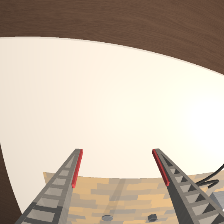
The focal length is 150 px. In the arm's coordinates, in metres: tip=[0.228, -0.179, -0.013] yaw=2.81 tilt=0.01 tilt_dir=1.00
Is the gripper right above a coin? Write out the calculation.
Coin: at (107, 217)
Going straight down, the gripper lands at: (115, 129)
Gap right in the picture ≈ -0.008 m
Gap up in the picture ≈ -0.175 m
Picture right, in the arm's axes = (cos(yaw), sin(yaw)) = (cos(2.81), sin(2.81)) = (-0.946, 0.326)
Picture up, in the arm's axes = (-sin(yaw), cos(yaw)) = (-0.326, -0.946)
Move = gap right × picture right + gap up × picture up = -0.008 × (-0.946, 0.326) + (-0.175) × (-0.326, -0.946) = (0.065, 0.163) m
Goal = tip + move = (0.228, -0.179) + (0.065, 0.163) = (0.293, -0.016) m
Distance to move = √(0.065² + 0.163²) = 0.175 m
Lined up (within 0.02 m)? 0.175 ≥ 0.02, so no
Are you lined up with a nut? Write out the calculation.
Nut: at (153, 217)
Going straight down, the gripper lands at: (115, 129)
Gap right in the picture ≈ 0.073 m
Gap up in the picture ≈ -0.174 m
Picture right, in the arm's axes = (cos(yaw), sin(yaw)) = (cos(2.81), sin(2.81)) = (-0.946, 0.326)
Picture up, in the arm's axes = (-sin(yaw), cos(yaw)) = (-0.326, -0.946)
Move = gap right × picture right + gap up × picture up = 0.073 × (-0.946, 0.326) + (-0.174) × (-0.326, -0.946) = (-0.012, 0.188) m
Goal = tip + move = (0.228, -0.179) + (-0.012, 0.188) = (0.216, 0.009) m
Distance to move = √((-0.012)² + 0.188²) = 0.188 m
Lined up (within 0.02 m)? 0.188 ≥ 0.02, so no
